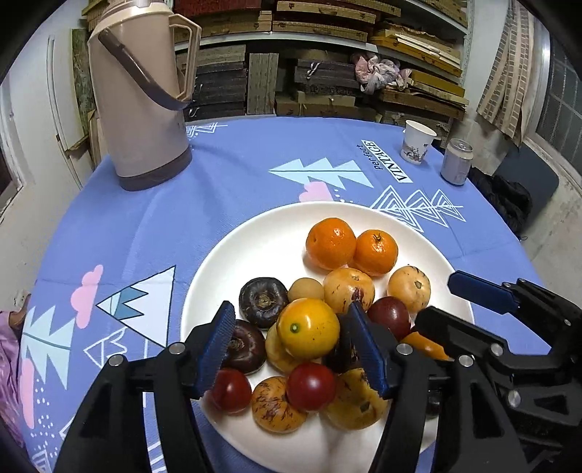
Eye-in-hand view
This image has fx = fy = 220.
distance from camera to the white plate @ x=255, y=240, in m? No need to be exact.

0.22 m.

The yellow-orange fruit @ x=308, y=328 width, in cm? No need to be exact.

4 cm.

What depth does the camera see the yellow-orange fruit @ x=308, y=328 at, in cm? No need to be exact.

12 cm.

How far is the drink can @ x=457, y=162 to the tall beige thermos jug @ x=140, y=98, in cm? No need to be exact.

57 cm.

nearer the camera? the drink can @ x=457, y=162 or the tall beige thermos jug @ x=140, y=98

The tall beige thermos jug.

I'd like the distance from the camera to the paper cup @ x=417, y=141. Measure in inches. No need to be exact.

15 in.

